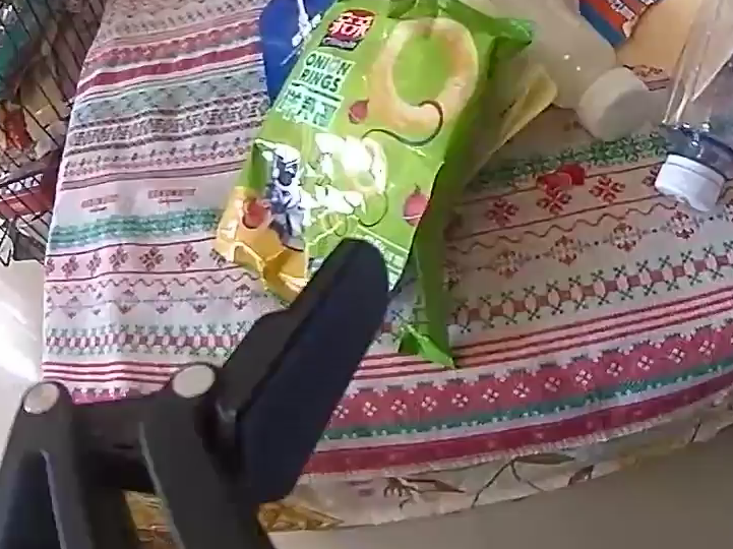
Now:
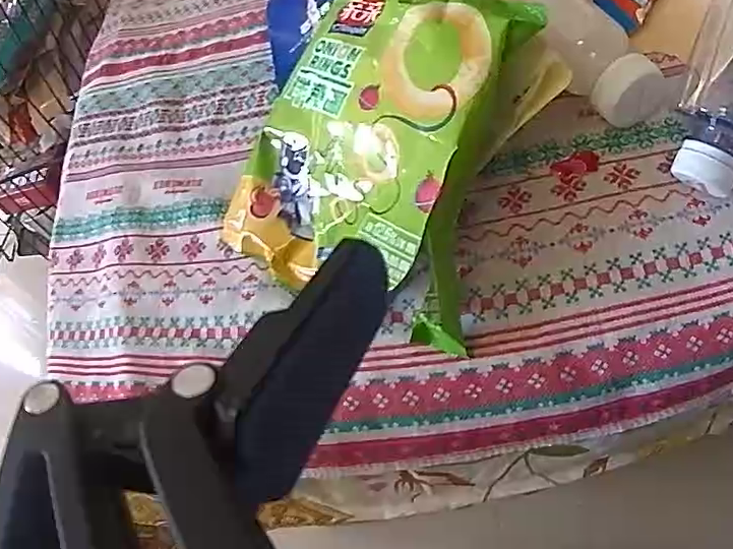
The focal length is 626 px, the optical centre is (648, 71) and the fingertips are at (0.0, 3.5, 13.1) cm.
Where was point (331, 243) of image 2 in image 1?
[323, 252]
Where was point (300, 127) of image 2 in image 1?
[291, 139]
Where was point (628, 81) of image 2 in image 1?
[613, 96]
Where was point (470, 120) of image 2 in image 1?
[456, 135]
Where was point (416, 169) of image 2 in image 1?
[403, 183]
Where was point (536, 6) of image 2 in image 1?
[522, 22]
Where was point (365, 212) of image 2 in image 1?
[354, 225]
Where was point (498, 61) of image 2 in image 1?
[484, 77]
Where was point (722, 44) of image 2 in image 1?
[706, 59]
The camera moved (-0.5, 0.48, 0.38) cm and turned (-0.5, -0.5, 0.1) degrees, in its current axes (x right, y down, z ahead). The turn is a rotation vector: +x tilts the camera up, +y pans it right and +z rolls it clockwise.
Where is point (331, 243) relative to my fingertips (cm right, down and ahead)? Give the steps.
In image 1: (323, 252)
Lens distortion: too large to triangulate
Estimated depth ≈ 26.5 cm
Right of the camera ≈ -15.2 cm
Down from the camera ≈ 8.3 cm
Offset = (right, down, depth) - fingertips = (-15.2, 8.3, 26.5) - (0.0, 3.5, 13.1) = (-15.2, 4.8, 13.4) cm
If I closed now, would that point be between the fingertips? no
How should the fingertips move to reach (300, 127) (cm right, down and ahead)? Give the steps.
In image 1: (291, 139)
Lens distortion: too large to triangulate
Estimated depth ≈ 29.2 cm
Right of the camera ≈ -18.3 cm
Down from the camera ≈ 3.0 cm
Offset = (right, down, depth) - fingertips = (-18.3, 3.0, 29.2) - (0.0, 3.5, 13.1) = (-18.3, -0.5, 16.1) cm
If I closed now, would that point be between the fingertips? no
